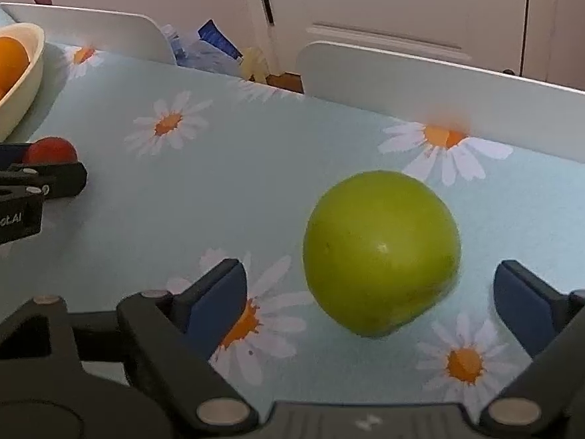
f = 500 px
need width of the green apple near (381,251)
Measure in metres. 0.052 metres
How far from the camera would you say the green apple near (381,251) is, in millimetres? 142 millimetres
